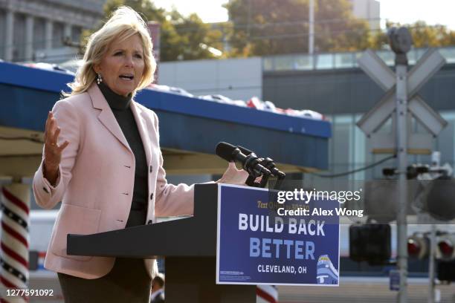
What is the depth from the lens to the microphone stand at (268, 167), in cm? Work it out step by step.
Edge pixels: (248, 175), (285, 175)
Physical size across the view ≈ 12.8 cm
Apparent size = 285 − 248 = 37 px
Focal length ≈ 1100 px
Depth = focal length × physical size / apparent size = 1100 × 12.8 / 37 = 380.5 cm
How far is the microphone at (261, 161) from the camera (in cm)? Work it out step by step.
Edge pixels: (237, 146), (285, 177)
Physical size across the view ≈ 19.7 cm
Apparent size = √((285 − 237)² + (177 − 146)²) = 57 px
Depth = focal length × physical size / apparent size = 1100 × 19.7 / 57 = 380.2 cm
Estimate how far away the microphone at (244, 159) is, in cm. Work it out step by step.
Edge pixels: (217, 143), (270, 174)
Physical size across the view ≈ 21.7 cm
Apparent size = √((270 − 217)² + (174 − 143)²) = 61 px
Depth = focal length × physical size / apparent size = 1100 × 21.7 / 61 = 391.3 cm
